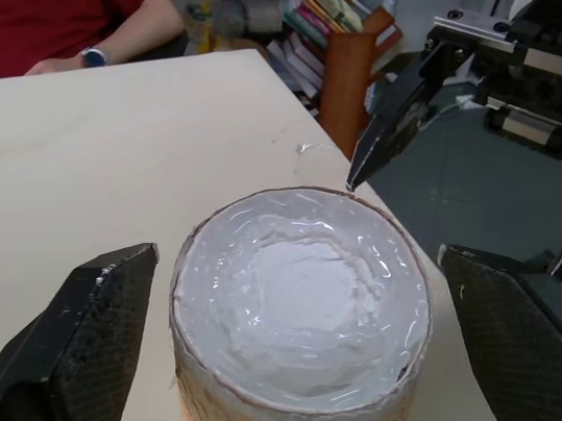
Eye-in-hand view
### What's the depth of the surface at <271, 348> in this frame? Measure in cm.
7.2 centimeters

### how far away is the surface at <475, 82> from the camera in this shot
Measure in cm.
18.1 centimeters

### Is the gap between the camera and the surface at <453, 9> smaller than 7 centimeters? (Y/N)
N

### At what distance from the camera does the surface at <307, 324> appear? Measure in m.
0.078 meters

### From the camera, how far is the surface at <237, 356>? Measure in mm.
70 millimeters

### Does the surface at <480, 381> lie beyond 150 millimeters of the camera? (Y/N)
N

